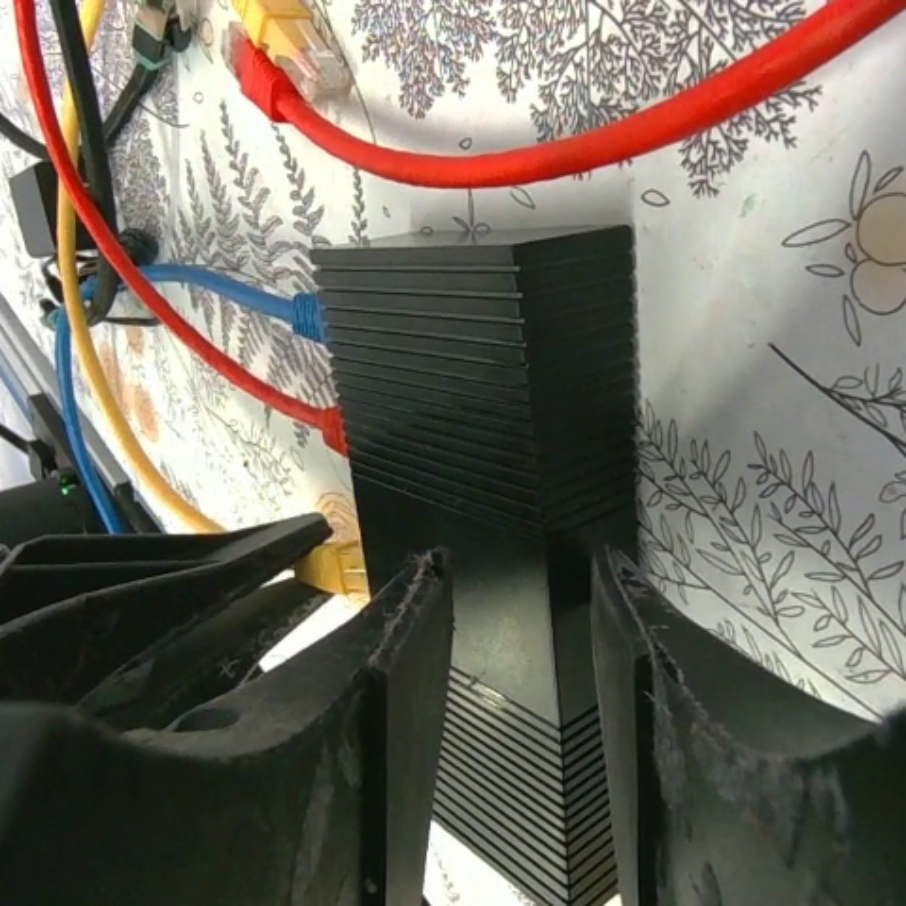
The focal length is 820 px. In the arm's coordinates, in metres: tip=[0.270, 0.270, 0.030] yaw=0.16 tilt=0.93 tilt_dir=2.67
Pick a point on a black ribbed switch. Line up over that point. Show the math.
Black ribbed switch: at (480, 321)
Spot straight below the gripper: (520, 562)
Gap right in the picture ≈ -0.006 m
Gap up in the picture ≈ 0.044 m
Picture right, in the arm's axes = (cos(yaw), sin(yaw)) = (cos(0.16), sin(0.16)) = (0.987, 0.159)
Picture up, in the arm's axes = (-sin(yaw), cos(yaw)) = (-0.159, 0.987)
Move = gap right × picture right + gap up × picture up = -0.006 × (0.987, 0.159) + 0.044 × (-0.159, 0.987) = (-0.013, 0.042) m
New position = tip + move = (0.270, 0.270) + (-0.013, 0.042) = (0.257, 0.312) m
Distance to move = √((-0.013)² + 0.042²) = 0.044 m
Lined up before moving (within 0.02 m)? 0.044 ≥ 0.02, so no
